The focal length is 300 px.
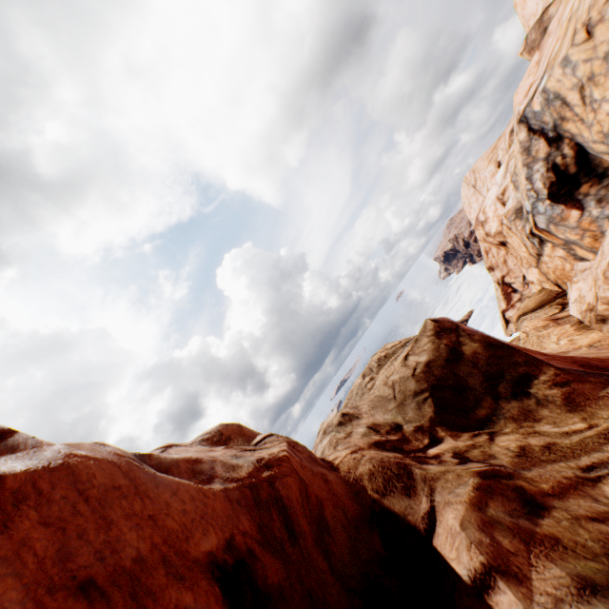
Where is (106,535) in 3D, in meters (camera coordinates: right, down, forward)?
(-1.95, 2.26, 2.99)

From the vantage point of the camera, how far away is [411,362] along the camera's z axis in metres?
10.8

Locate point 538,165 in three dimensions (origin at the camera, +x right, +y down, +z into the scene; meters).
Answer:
(15.97, -9.53, 20.81)

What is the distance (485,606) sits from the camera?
3363 mm

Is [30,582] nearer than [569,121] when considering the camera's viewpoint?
Yes

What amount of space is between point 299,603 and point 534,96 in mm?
26399

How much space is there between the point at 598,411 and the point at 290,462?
6593 mm

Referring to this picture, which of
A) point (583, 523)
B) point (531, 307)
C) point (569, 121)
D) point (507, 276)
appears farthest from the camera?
point (507, 276)

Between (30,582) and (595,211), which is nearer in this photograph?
(30,582)

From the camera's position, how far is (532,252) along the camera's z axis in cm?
2619

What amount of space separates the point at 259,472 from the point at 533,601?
4.02 metres

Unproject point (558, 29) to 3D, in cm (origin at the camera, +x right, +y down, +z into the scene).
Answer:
(1487, -1610, 1786)

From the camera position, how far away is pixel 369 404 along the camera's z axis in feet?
37.8

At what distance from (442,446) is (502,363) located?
9.79 ft

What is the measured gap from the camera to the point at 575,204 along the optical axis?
18938mm

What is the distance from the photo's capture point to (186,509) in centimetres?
403

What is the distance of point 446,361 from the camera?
31.6 feet

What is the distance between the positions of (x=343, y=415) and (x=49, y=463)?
9.69 metres

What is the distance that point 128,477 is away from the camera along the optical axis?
395 cm

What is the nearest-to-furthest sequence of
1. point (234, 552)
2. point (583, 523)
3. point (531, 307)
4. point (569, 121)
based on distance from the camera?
point (234, 552) < point (583, 523) < point (569, 121) < point (531, 307)

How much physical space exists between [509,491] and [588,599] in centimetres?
184

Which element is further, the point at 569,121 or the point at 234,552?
the point at 569,121

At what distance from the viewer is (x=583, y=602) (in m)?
2.96
